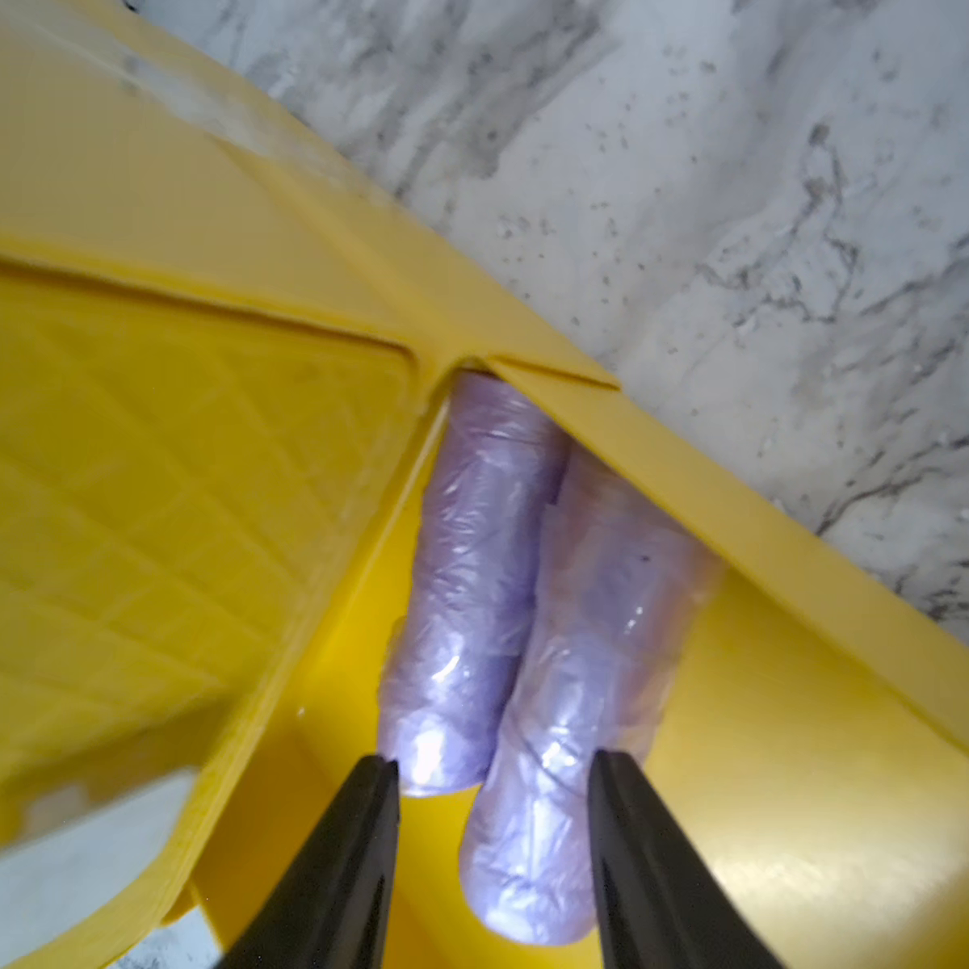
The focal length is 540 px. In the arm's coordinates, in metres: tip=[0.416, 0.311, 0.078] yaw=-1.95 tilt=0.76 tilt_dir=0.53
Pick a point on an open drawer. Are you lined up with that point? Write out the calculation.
Open drawer: pixel (876, 797)
Spot straight below the gripper: (547, 739)
Gap right in the image ≈ 0.054 m
Gap up in the image ≈ -0.012 m
Image right, in the arm's axes = (cos(yaw), sin(yaw)) = (cos(-1.95), sin(-1.95)) = (-0.370, -0.929)
Image up, in the arm's axes = (-sin(yaw), cos(yaw)) = (0.929, -0.370)
Move = gap right × image right + gap up × image up = 0.054 × (-0.370, -0.929) + (-0.012) × (0.929, -0.370) = (-0.031, -0.046) m
Target = tip + move = (0.416, 0.311) + (-0.031, -0.046) = (0.385, 0.265) m
Length of the move = √((-0.031)² + (-0.046)²) = 0.055 m
Lined up (within 0.02 m)? 0.055 ≥ 0.02, so no
